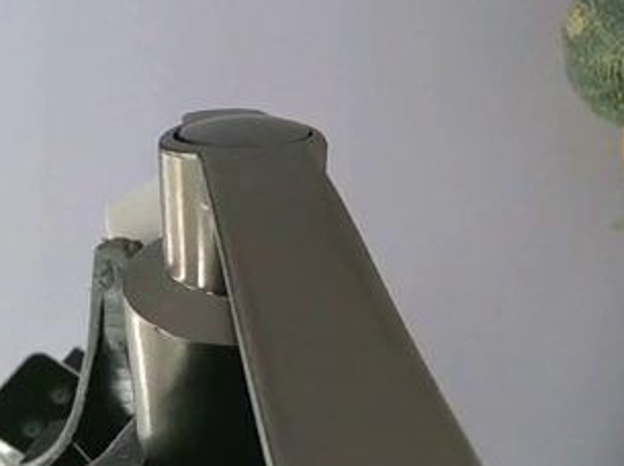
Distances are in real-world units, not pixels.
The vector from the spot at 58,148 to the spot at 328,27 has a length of 28.2 centimeters.
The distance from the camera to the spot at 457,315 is 73.9 centimeters.
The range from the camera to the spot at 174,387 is 9.2 centimeters.
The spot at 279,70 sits 76.0 centimeters from the camera.
